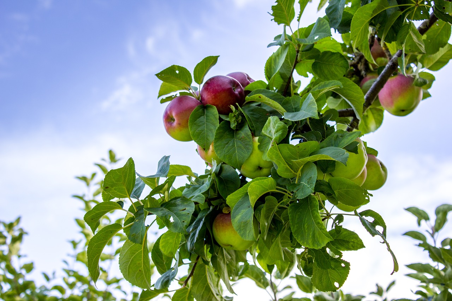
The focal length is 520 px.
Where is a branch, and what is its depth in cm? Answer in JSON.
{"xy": [387, 74], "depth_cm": 94.8}
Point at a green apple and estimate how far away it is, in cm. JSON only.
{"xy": [230, 233], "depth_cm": 78.7}
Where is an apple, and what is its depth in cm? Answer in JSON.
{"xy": [179, 117], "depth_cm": 88.4}
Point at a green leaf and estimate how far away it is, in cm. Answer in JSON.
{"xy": [99, 248], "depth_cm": 75.2}
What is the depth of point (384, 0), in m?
0.808
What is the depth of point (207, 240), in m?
0.840
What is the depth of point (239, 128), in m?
0.806
